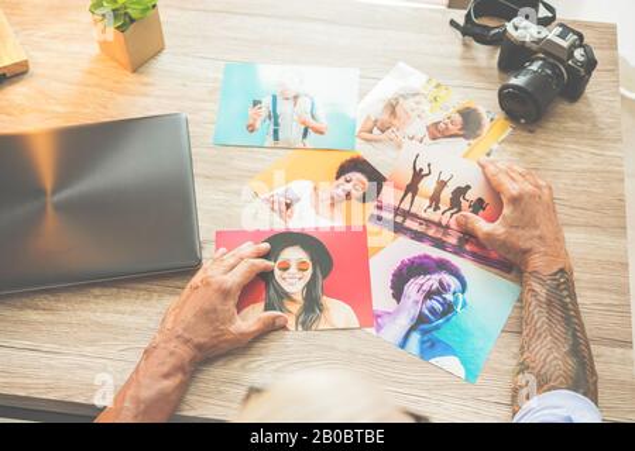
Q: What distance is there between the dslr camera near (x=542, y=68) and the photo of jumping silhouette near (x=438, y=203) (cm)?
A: 19.0 cm
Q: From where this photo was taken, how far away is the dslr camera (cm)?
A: 101.1 cm
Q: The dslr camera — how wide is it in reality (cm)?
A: 11.4 cm
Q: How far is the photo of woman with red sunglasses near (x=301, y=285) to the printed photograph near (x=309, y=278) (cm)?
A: 1.2 cm
